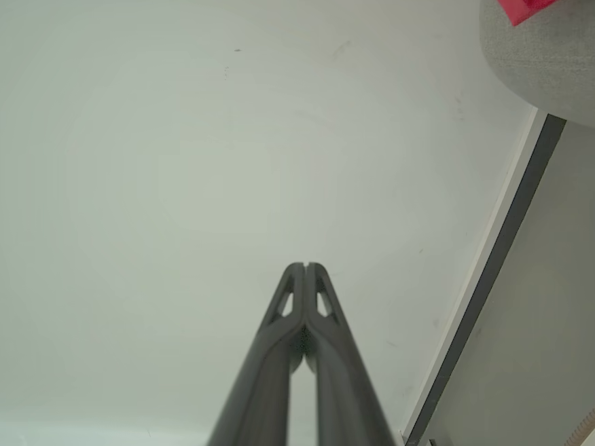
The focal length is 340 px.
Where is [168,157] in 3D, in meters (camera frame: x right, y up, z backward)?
(-0.230, 0.117, -0.612)

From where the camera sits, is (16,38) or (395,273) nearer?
(16,38)

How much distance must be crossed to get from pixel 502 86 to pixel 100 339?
3.288 feet

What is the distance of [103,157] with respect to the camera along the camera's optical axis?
610 mm

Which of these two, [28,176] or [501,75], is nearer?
[501,75]

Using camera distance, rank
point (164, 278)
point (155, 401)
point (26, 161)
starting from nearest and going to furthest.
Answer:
1. point (26, 161)
2. point (164, 278)
3. point (155, 401)

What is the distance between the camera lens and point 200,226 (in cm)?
67.1

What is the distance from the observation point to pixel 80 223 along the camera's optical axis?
0.66 meters

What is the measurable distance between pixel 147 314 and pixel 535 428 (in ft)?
2.77

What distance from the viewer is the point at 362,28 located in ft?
1.74

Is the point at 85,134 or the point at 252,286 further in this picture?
the point at 252,286

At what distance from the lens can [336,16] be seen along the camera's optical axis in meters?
0.52

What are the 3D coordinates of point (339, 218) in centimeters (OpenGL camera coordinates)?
(8.4, 0.8, -66.8)

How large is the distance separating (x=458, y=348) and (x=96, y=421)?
1046 mm

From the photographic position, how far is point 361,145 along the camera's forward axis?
0.61 m

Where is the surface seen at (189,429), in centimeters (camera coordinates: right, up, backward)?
(-32.7, -62.5, -95.8)

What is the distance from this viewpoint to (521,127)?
59.6 cm

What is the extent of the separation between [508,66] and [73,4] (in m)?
0.59

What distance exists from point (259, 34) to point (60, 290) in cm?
66.6

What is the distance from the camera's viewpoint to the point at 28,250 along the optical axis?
684 mm

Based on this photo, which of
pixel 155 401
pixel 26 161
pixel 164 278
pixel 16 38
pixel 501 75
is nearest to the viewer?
pixel 501 75

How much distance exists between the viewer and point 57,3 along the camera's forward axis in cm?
50.9

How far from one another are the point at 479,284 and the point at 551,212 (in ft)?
0.71
